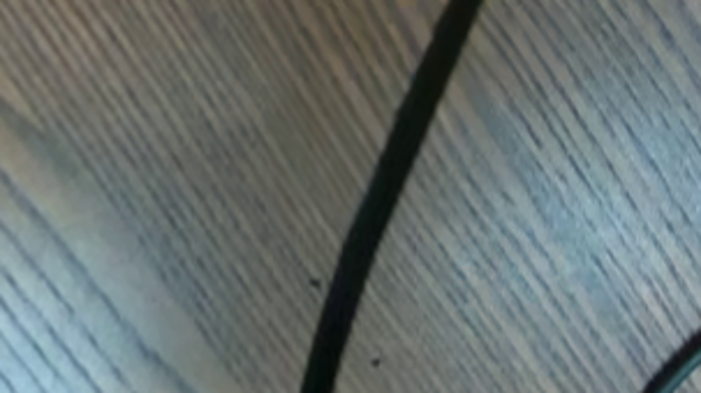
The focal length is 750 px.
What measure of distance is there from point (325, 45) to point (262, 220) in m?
0.045

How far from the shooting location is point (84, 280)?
0.186 m

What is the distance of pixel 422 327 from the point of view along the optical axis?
18.7 cm

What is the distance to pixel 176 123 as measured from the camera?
18.0 cm

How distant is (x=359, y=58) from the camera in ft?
0.580

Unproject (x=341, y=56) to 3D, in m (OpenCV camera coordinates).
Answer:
(-0.003, -0.033, 0.177)

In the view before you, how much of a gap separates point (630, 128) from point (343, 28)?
6.9cm

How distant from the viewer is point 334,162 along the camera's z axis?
0.181 meters

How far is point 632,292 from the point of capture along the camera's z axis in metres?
0.185

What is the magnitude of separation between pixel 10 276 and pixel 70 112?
4.6 cm

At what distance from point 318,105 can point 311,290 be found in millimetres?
45

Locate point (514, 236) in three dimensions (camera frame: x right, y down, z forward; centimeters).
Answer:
(3.8, 1.0, 18.3)

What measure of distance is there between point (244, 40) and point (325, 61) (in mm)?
20

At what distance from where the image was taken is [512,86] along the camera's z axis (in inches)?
7.01

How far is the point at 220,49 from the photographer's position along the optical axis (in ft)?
0.580

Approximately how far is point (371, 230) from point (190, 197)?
45mm

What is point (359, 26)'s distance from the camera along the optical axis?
0.576 ft

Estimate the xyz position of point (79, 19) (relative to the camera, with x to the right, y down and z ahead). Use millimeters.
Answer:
(-65, -43, 176)
